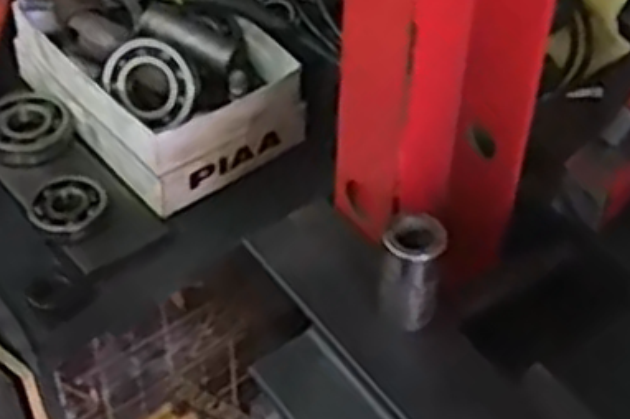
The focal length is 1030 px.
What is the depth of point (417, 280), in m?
0.472
